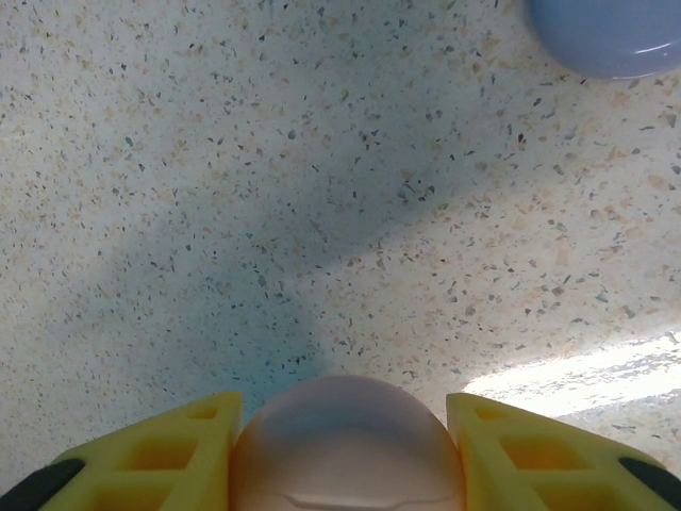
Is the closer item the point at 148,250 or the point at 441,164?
the point at 441,164

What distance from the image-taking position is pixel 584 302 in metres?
0.13

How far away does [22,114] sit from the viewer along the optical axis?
7.84 inches

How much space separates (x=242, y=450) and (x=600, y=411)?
12.5 centimetres

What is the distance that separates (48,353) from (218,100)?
0.21m

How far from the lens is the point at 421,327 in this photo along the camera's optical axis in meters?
0.16

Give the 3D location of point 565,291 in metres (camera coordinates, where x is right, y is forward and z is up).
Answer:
(0.072, 0.134, -0.010)

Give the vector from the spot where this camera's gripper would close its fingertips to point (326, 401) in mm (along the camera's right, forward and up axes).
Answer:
(-4, -12, 7)

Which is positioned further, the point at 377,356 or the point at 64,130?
the point at 64,130

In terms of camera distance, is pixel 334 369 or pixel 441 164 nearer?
pixel 441 164

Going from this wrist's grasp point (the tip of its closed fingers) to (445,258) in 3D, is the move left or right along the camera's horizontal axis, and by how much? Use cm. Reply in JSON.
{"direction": "right", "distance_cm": 3.5}

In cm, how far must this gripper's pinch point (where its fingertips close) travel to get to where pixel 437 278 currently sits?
7.0

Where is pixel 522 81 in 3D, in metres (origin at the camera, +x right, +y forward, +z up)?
(0.052, 0.119, 0.051)

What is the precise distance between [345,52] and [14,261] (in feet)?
0.76

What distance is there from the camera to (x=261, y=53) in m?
0.14

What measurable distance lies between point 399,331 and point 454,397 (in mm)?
74

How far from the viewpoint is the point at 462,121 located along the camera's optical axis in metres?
0.13

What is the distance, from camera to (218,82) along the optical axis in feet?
0.51

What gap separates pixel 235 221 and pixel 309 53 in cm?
7.2

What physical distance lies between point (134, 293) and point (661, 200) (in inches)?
8.71

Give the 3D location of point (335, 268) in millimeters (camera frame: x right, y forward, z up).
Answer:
(-2, 163, -4)

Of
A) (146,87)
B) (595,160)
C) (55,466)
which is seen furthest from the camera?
(146,87)

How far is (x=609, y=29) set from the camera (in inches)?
3.69

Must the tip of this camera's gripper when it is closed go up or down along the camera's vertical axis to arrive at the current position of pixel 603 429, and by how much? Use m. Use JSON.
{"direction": "down", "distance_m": 0.025}

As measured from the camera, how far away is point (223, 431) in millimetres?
75

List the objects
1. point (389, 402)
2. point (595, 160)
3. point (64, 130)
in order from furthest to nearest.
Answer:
point (64, 130) → point (595, 160) → point (389, 402)

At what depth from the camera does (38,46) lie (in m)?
0.18
